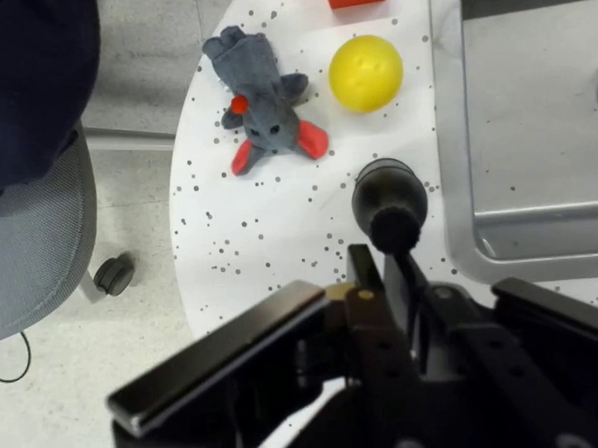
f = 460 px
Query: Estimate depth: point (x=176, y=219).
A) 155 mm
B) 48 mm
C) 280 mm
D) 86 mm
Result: C
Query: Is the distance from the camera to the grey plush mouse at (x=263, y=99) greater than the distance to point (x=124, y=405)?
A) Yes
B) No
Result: A
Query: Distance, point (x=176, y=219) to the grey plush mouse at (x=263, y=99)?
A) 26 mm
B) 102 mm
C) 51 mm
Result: B
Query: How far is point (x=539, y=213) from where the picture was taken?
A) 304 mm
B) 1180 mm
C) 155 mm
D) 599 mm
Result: A
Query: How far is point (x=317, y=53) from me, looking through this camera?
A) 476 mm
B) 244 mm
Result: B
